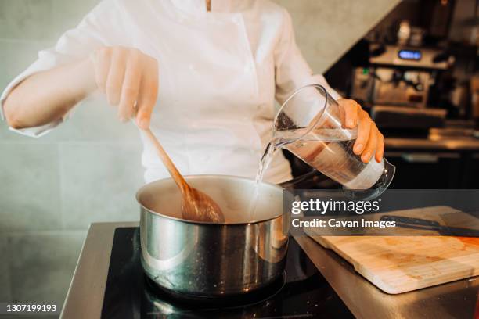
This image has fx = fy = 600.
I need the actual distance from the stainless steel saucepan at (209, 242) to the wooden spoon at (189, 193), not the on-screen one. roughly 5.7 inches
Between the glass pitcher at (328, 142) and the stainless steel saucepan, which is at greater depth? the glass pitcher
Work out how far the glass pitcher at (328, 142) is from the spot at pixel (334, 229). roughly 7.5 inches
